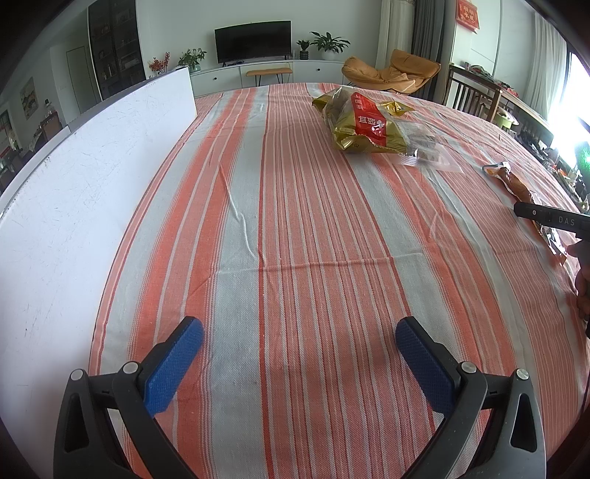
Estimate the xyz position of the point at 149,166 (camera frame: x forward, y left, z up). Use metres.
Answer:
(0.190, 0.158, 0.091)

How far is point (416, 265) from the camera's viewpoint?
13.4cm

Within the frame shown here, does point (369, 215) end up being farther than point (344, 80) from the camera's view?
No

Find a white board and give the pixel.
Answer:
(74,177)

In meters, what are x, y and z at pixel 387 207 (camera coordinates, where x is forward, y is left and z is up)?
(0.166, -0.070, 0.035)

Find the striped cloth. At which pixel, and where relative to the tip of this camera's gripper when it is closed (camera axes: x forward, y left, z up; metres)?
[288, 221], offset (0.026, 0.007, 0.056)

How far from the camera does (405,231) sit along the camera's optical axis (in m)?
0.151

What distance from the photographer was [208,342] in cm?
10.5

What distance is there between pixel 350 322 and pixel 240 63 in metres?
2.981

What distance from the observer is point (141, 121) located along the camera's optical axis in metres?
0.158

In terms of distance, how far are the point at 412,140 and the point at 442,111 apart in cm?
38.9

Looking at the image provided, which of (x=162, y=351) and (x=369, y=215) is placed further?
(x=369, y=215)

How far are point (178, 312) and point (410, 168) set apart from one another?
0.242 metres

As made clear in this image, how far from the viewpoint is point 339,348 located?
104 mm

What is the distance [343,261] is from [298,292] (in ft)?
0.113

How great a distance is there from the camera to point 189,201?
173mm

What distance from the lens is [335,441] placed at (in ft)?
0.249

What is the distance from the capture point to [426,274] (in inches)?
5.09

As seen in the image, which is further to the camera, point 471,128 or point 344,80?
point 344,80
